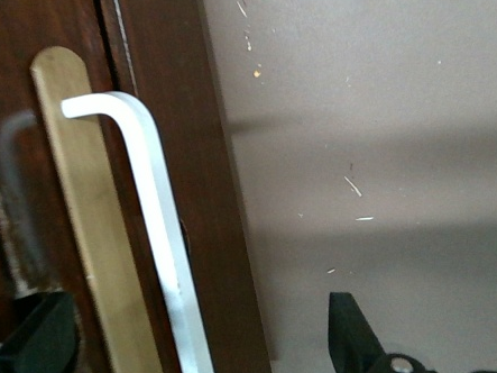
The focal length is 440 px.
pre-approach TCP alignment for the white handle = 27 mm left, 73 mm up
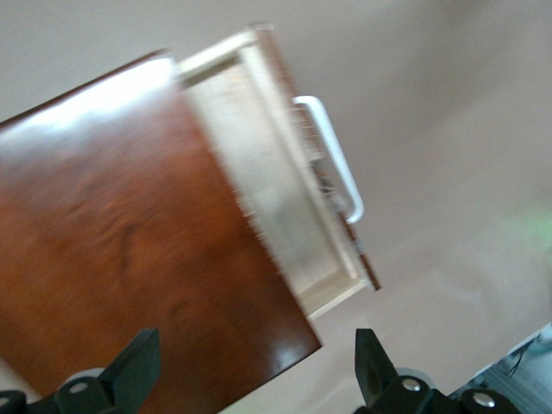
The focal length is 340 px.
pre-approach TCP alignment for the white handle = 95 mm right, 146 mm up
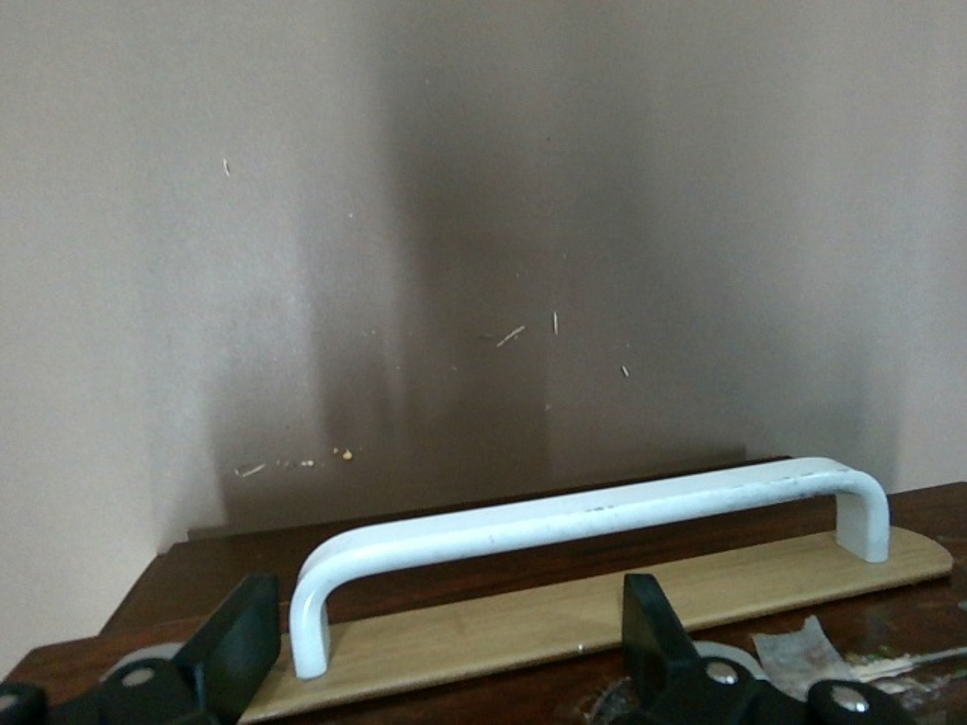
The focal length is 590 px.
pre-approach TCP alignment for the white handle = 4 mm left, 21 mm up
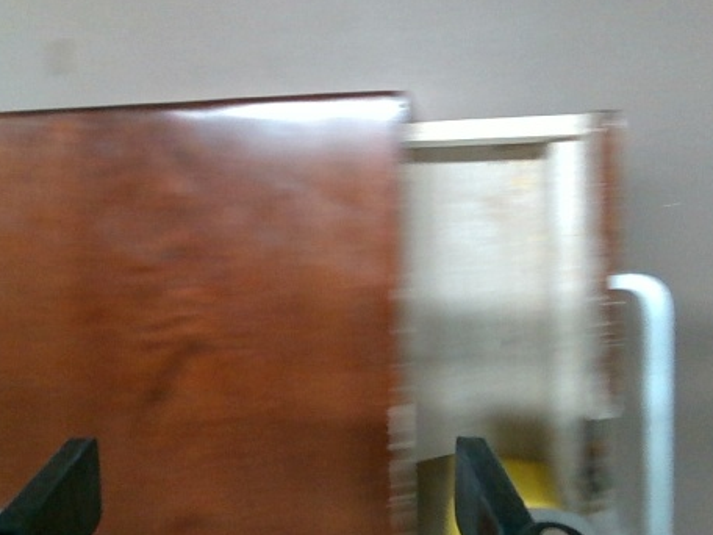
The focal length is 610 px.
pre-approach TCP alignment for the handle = 184 mm right, 12 mm up
